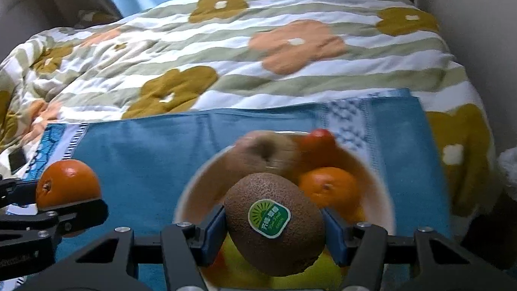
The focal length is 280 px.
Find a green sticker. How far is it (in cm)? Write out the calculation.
Position in the image: (270, 218)
Endpoints: (250, 206), (285, 228)
Span in the image = sqrt((285 - 250)^2 + (228 - 206)^2) = 41 px
Real span ≈ 1.9 cm
Distance from the camera = focal length * real span / span in the image = 280 * 1.9 / 41 = 13.0 cm
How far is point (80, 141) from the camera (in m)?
0.407
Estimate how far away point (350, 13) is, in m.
0.895
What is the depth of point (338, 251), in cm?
9.7
